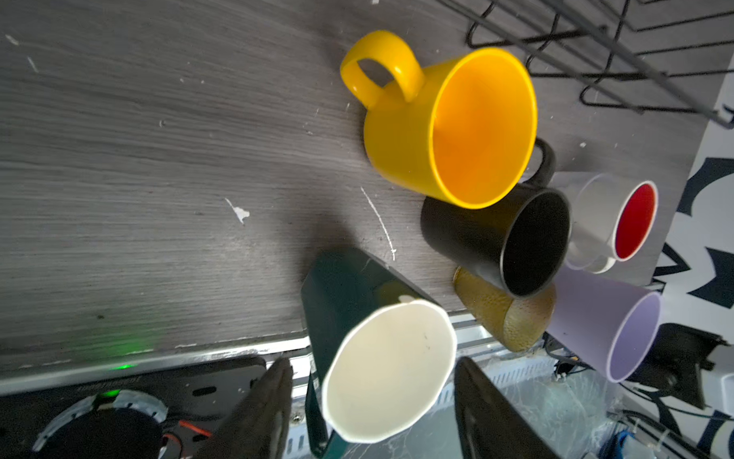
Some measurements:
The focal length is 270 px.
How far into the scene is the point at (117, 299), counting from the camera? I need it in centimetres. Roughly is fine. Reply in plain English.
The point at (117, 299) lies at roughly 18 cm from the camera.

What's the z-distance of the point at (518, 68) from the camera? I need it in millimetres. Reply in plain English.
From the lens, the point at (518, 68) is about 147 mm away.

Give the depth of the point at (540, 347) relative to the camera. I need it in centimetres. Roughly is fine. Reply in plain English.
The distance between the lens and the point at (540, 347) is 43 cm.

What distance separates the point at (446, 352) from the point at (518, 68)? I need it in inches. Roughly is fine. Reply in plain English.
The actual distance between the point at (446, 352) and the point at (518, 68) is close to 6 in.

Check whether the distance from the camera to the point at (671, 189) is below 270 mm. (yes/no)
No

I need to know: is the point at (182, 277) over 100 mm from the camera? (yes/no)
Yes

